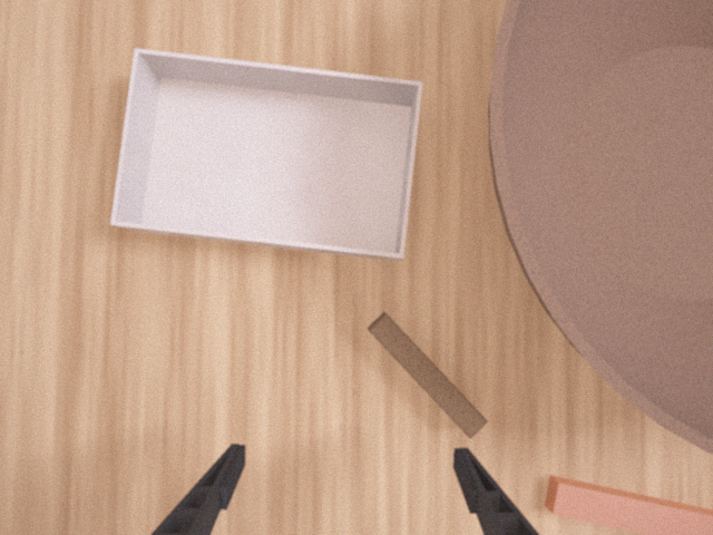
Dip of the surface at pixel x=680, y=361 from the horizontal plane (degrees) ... 49
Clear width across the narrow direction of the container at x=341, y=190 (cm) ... 6.5
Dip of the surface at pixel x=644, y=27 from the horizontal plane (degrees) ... 43
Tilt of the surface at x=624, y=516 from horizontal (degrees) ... 0
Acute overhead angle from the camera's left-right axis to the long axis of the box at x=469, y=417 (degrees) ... 47
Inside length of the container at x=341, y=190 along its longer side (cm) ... 10.7
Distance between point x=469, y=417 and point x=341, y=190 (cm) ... 10.5
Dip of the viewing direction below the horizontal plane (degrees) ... 88
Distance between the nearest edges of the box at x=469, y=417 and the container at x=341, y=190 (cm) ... 2.2
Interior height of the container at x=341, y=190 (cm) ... 2.0
